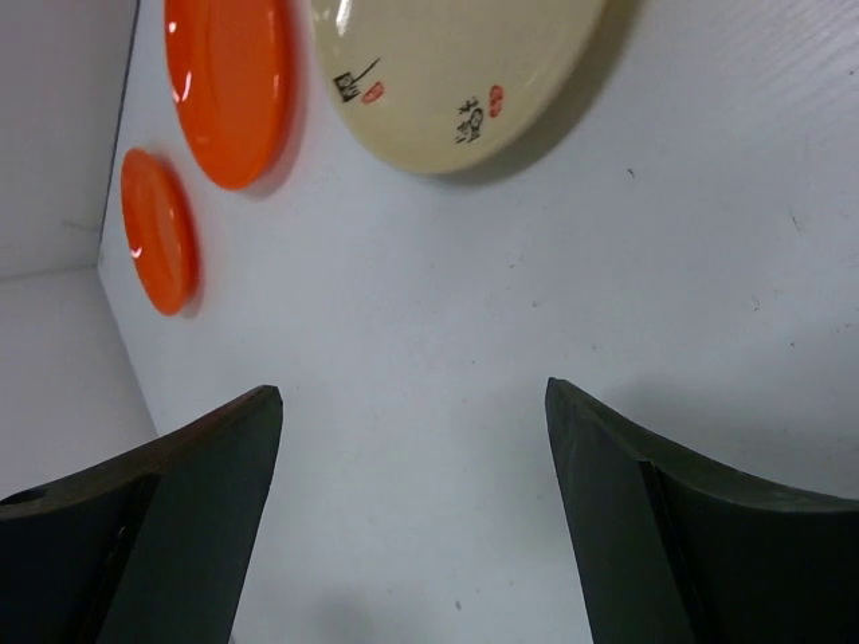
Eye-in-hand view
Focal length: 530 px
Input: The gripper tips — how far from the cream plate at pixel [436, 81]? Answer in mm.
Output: Approx. 134 mm.
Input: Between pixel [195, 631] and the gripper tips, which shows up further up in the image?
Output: The gripper tips.
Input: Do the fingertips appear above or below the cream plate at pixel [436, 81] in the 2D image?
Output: Below.
